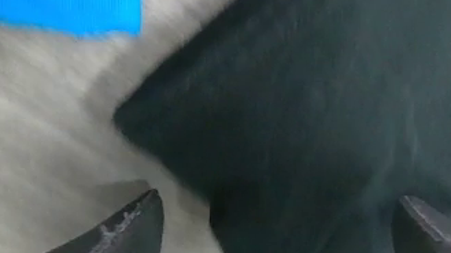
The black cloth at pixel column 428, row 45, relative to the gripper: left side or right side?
right
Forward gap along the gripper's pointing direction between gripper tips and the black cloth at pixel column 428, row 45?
0.073 m
